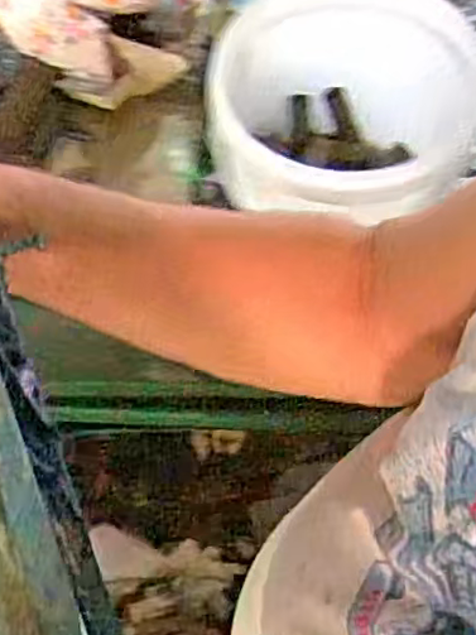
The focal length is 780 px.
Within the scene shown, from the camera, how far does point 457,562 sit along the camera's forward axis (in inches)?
12.62

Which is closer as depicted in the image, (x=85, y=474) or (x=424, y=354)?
(x=424, y=354)

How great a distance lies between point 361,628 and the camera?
0.382m

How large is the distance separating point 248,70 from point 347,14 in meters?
0.096

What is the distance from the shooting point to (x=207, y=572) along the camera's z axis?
1.510 m

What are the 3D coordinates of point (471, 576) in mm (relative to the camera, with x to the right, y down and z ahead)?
(90, 100, 314)

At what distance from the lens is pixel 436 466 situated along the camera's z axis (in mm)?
336

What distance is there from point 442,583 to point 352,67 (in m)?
0.495

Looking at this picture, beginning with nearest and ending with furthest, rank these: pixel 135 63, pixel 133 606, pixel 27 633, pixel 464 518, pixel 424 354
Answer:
pixel 27 633 → pixel 464 518 → pixel 424 354 → pixel 135 63 → pixel 133 606

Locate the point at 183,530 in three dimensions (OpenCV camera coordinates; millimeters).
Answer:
(-108, 416, 1542)

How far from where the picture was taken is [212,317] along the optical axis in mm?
435

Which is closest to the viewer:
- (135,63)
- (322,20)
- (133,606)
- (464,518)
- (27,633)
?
(27,633)

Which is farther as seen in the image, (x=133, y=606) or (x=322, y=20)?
(x=133, y=606)

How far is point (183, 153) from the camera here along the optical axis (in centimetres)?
76.9

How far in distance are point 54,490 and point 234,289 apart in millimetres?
158

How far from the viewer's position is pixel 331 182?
53.5cm

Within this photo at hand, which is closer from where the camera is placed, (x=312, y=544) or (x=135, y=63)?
(x=312, y=544)

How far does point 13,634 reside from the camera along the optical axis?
261 mm

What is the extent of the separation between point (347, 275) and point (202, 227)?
0.277 feet

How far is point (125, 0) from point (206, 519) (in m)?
1.101

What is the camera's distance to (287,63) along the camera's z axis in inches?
27.00

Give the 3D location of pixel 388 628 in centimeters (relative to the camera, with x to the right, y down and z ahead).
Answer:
(6.8, 14.1, 36.7)
